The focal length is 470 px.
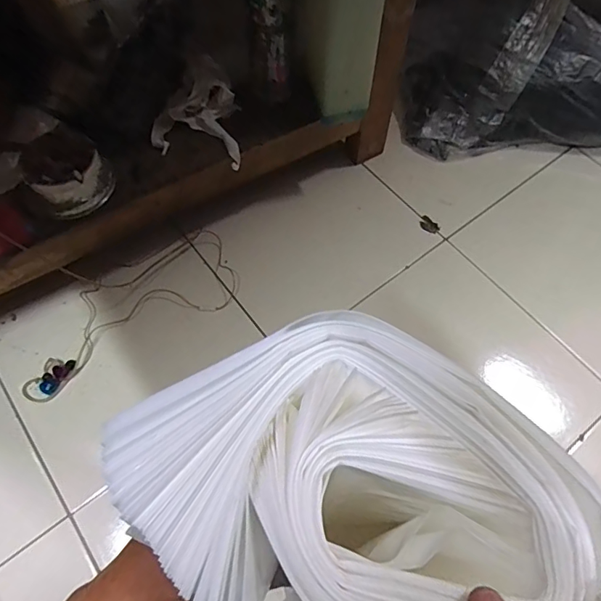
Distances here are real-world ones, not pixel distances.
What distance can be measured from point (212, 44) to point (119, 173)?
193mm

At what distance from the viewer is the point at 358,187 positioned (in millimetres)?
710

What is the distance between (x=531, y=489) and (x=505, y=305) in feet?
1.510

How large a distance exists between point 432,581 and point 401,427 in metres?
0.063

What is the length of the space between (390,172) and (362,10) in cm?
28.5

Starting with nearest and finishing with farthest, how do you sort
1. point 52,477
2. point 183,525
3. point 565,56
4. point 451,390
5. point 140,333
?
1. point 183,525
2. point 451,390
3. point 52,477
4. point 140,333
5. point 565,56

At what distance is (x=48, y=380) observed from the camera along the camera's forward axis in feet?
1.878

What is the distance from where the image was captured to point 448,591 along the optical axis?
0.191 metres

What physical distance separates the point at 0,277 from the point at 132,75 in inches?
10.85

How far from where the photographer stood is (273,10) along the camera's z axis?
510 mm

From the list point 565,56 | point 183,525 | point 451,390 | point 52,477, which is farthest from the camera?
point 565,56

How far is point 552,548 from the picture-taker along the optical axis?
7.74 inches

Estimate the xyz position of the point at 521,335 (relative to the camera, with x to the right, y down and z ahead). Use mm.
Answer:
(285, 45, 606)

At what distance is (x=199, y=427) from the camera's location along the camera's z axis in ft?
0.736

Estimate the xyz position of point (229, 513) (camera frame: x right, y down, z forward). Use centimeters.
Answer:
(-3.2, 9.4, 20.8)

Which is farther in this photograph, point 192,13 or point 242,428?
point 192,13

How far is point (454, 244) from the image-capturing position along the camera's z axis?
66.7 centimetres

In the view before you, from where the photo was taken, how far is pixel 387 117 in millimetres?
682

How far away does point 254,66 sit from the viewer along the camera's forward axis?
55.6 cm

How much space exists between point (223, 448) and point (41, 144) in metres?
0.471

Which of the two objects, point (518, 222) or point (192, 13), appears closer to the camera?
point (192, 13)

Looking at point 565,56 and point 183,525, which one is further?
point 565,56

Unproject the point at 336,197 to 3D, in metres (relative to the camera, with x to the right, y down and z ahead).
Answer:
(0.054, -0.155, 0.707)
